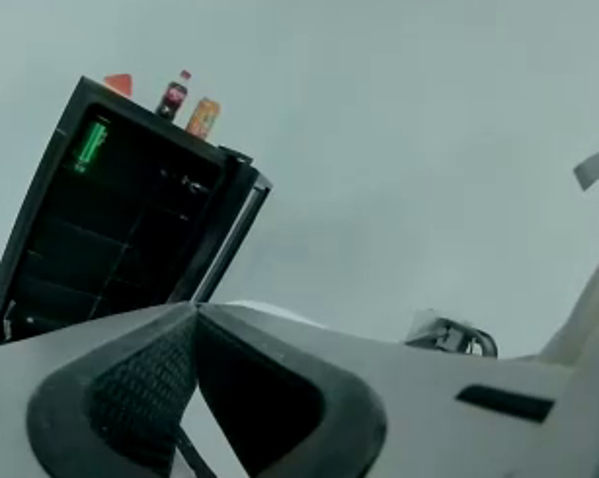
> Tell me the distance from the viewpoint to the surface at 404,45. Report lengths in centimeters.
About 84.0 cm.
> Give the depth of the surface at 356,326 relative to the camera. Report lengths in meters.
About 0.832 m.
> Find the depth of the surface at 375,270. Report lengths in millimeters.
About 832 mm.
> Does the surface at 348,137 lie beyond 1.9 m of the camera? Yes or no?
No.
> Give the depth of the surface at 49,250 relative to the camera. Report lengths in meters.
About 0.631 m.
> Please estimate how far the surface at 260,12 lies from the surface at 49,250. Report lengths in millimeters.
About 1052 mm.
